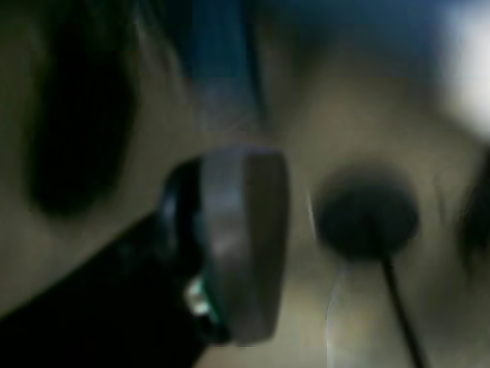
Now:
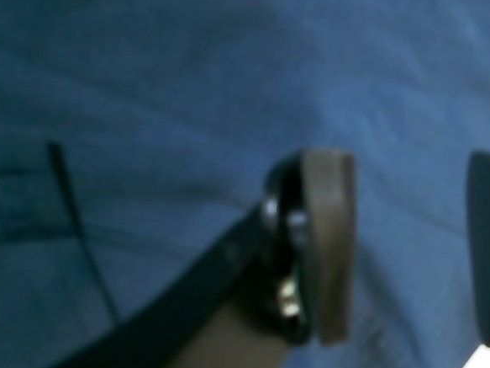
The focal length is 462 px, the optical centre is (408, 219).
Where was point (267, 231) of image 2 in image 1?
on the gripper
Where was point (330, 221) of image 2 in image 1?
moved
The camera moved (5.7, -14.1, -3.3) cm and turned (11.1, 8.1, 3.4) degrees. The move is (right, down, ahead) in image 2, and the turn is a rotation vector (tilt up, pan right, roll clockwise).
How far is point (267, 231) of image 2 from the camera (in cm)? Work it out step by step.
In image 1: it moves with the camera, so can't triangulate
Depth ~ 8.5 cm
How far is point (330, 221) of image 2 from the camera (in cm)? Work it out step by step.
In image 1: it moved, so can't triangulate
Depth ~ 8.4 cm
